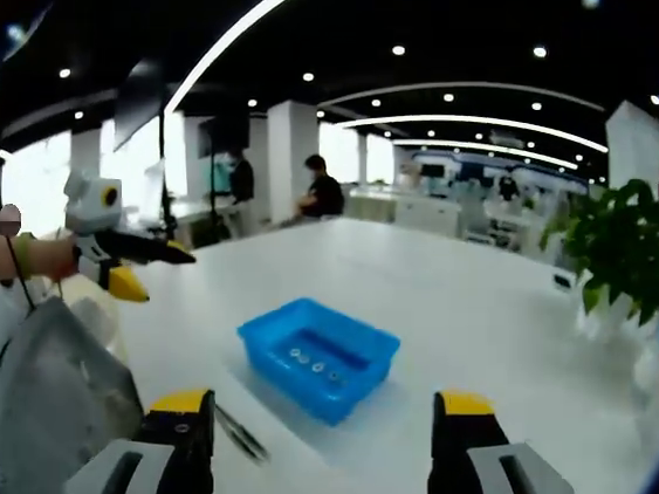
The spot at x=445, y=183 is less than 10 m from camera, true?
Yes

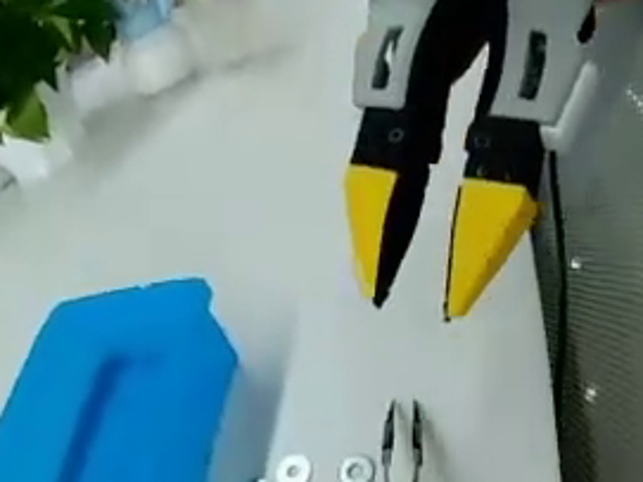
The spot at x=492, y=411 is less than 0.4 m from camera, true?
Yes

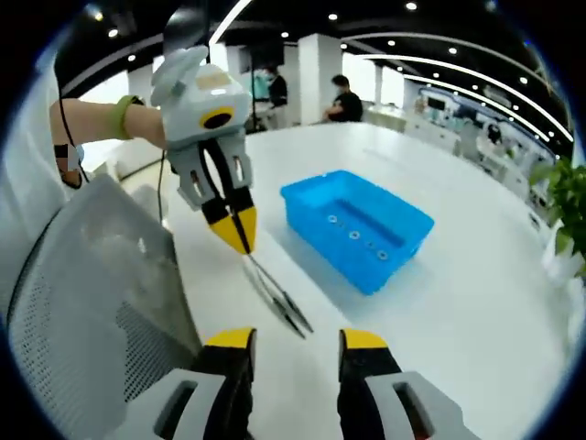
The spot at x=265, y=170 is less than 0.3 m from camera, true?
No

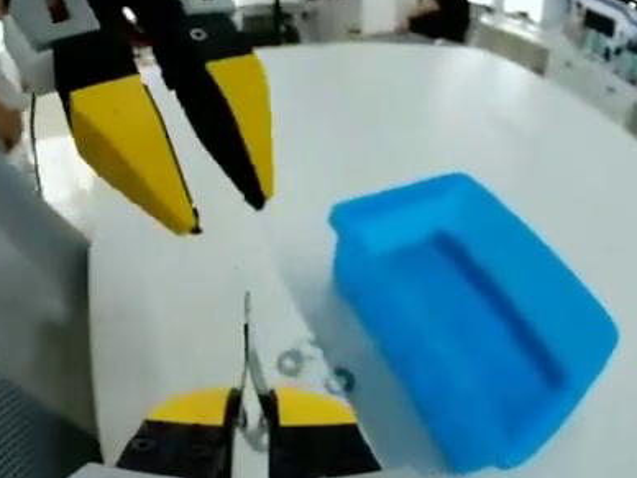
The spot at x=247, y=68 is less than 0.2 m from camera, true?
Yes

